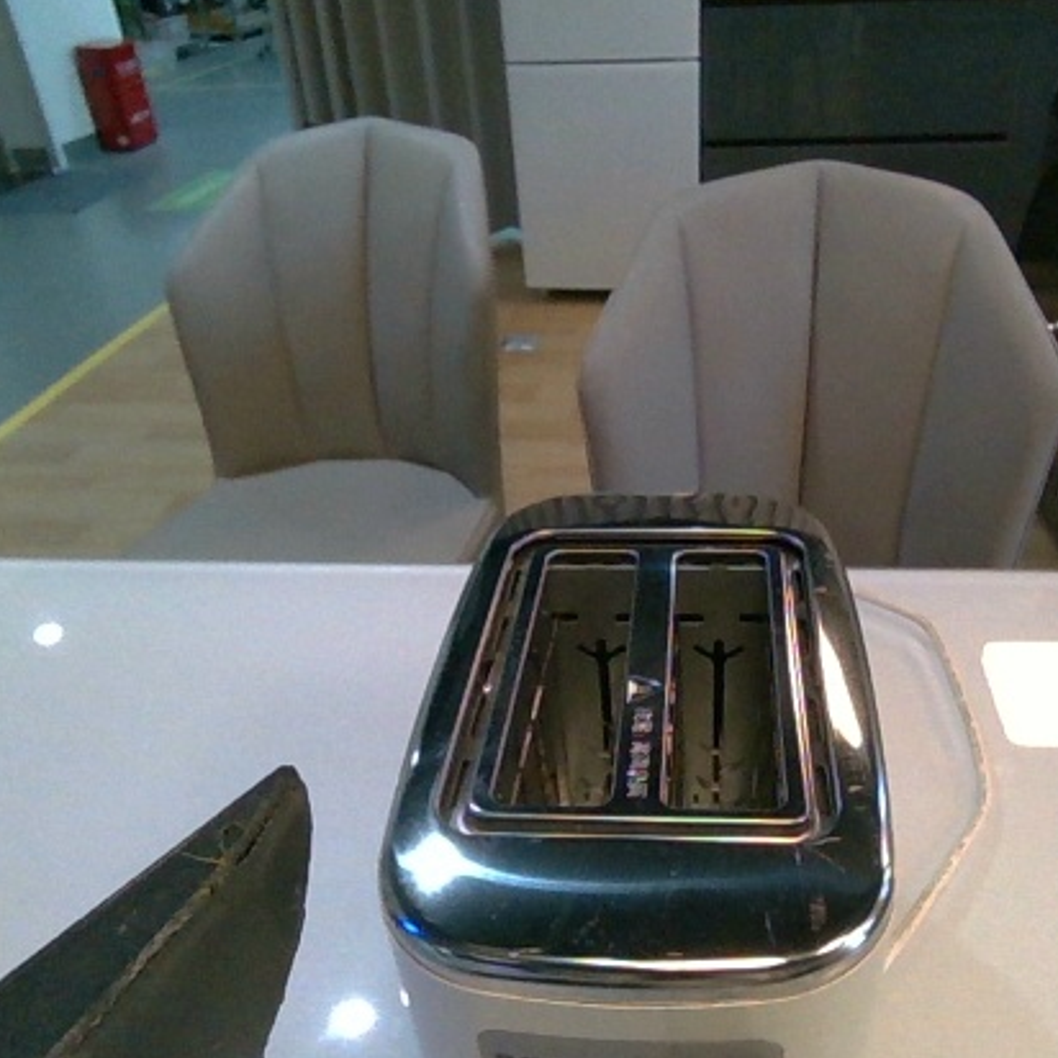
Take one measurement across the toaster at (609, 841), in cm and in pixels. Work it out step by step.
Actual size ≈ 14.8 cm
Edge pixels: (383, 841), (889, 841)
Size in pixels = 889 - 383 = 506 px
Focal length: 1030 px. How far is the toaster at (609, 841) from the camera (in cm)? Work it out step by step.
Distance from the camera = focal length * actual size / size in pixels = 1030 * 14.8 / 506 = 30.1 cm
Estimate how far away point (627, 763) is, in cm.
32.2
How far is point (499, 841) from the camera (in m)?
0.296
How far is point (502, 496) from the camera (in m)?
1.485
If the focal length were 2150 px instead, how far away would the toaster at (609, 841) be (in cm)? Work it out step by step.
Distance from the camera = focal length * actual size / size in pixels = 2150 * 14.8 / 506 = 62.9 cm
